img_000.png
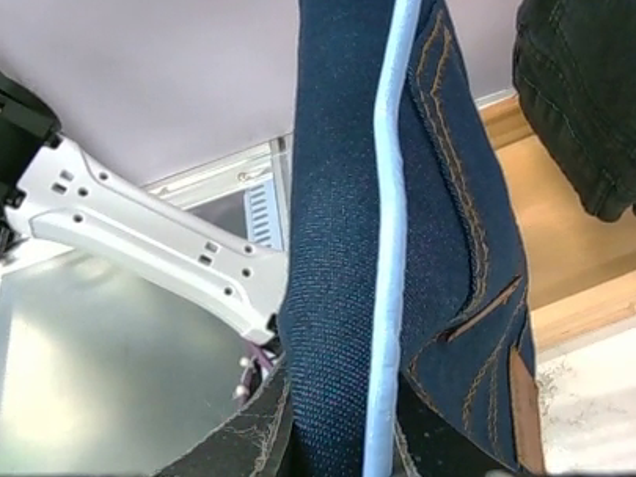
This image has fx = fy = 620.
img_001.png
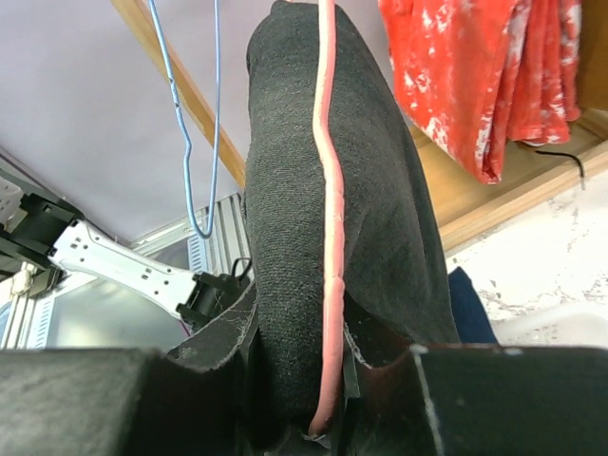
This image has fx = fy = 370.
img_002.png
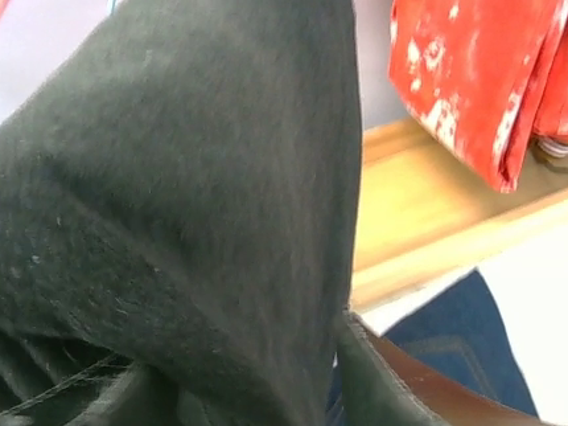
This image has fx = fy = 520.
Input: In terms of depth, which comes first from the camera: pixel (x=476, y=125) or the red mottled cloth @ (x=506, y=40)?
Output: the red mottled cloth @ (x=506, y=40)
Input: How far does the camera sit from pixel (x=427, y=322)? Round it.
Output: approximately 0.41 meters
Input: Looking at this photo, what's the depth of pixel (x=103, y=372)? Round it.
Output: approximately 0.10 meters
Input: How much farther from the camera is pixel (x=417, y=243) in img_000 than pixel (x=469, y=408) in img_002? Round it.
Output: 0.05 meters
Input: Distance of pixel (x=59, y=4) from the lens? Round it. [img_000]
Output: approximately 0.59 meters
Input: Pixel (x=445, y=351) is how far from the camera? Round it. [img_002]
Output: approximately 0.39 meters
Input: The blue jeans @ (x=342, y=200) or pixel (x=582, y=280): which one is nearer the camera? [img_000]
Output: the blue jeans @ (x=342, y=200)
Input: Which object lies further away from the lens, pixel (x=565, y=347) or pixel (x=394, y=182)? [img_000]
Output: pixel (x=565, y=347)
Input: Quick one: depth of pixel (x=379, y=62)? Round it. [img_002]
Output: approximately 0.80 meters
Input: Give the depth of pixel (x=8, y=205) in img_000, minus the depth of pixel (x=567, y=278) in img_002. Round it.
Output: -0.20 meters
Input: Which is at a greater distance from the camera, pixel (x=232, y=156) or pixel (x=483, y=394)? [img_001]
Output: pixel (x=232, y=156)
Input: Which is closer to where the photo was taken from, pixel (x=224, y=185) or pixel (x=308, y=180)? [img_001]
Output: pixel (x=308, y=180)
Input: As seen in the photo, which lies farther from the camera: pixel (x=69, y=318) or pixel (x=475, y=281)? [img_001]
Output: pixel (x=69, y=318)
